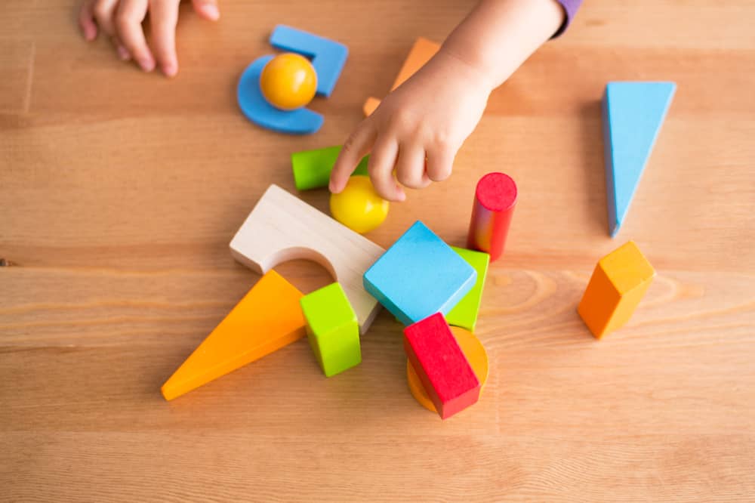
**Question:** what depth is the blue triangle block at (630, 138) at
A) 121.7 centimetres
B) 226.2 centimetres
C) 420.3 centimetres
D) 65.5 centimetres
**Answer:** D

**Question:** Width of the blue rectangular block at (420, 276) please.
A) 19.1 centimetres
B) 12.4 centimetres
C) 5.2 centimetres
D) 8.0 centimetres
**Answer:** C

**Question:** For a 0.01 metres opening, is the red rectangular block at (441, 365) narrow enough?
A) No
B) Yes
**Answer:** A

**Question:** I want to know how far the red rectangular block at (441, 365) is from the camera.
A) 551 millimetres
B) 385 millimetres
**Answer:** A

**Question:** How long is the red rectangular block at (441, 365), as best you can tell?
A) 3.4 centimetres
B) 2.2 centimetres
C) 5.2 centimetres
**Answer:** C

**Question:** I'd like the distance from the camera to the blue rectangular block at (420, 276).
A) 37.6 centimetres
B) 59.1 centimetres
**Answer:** B

